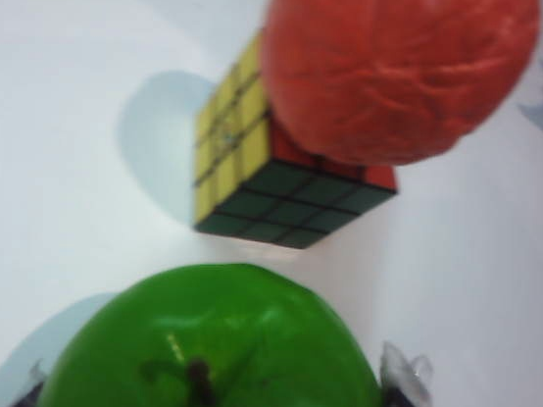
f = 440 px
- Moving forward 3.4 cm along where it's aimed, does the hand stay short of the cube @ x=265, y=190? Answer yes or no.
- yes
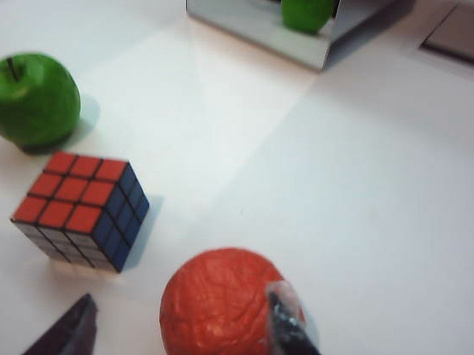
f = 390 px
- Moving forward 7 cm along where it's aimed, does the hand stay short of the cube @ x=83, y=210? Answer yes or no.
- yes
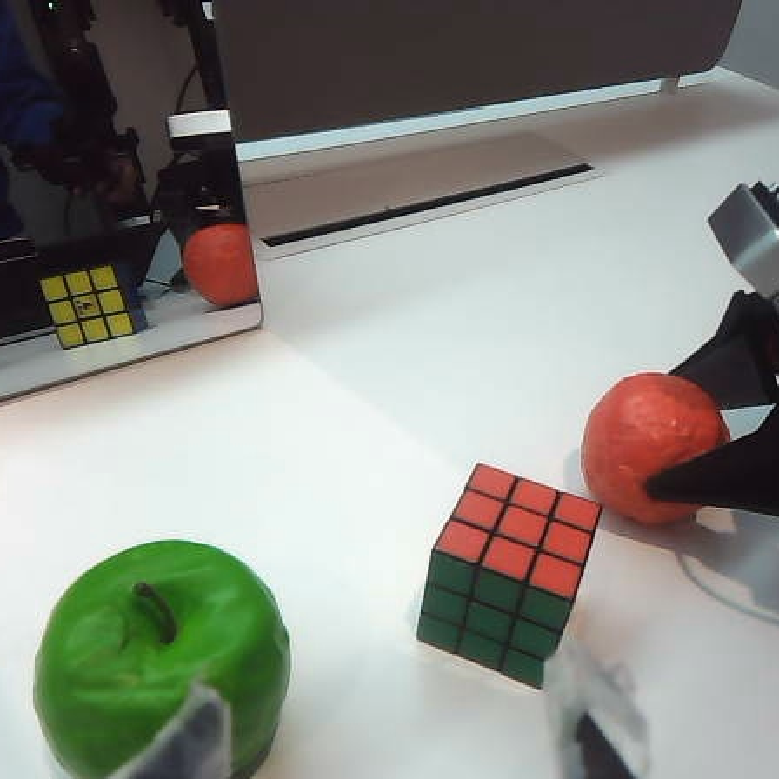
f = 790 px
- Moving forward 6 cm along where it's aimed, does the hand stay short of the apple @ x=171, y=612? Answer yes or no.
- yes
